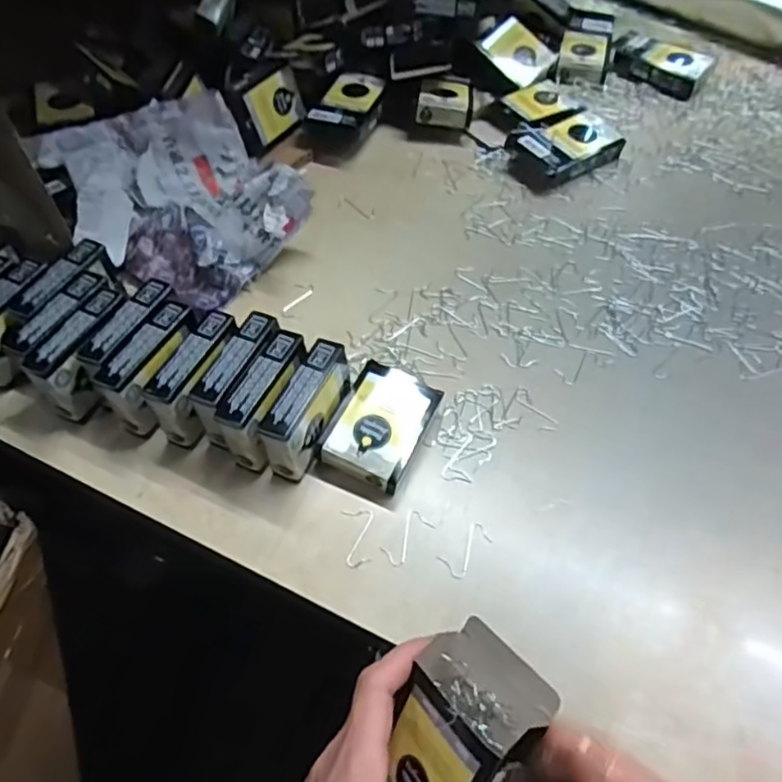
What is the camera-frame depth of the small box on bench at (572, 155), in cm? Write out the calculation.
Edges: (514, 175), (618, 132)
True size parallel to the image plane ~ 10.3 cm
Size in pixels = sqrt((618 - 514)**2 + (175 - 132)**2) = 113 px
Focal length ~ 630 px
Depth = focal length * true size / size in pixels = 630 * 10.3 / 113 = 57.4 cm
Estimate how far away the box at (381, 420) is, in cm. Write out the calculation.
Edges: (407, 372), (353, 478)
True size parallel to the image plane ~ 7.6 cm
Size in pixels = sqrt((407 - 353)**2 + (478 - 372)**2) = 119 px
Depth = focal length * true size / size in pixels = 630 * 7.6 / 119 = 40.2 cm
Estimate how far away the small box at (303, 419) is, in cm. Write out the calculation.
Edges: (339, 343), (271, 470)
True size parallel to the image plane ~ 9.0 cm
Size in pixels = sqrt((339 - 271)**2 + (470 - 343)**2) = 144 px
Depth = focal length * true size / size in pixels = 630 * 9.0 / 144 = 39.4 cm
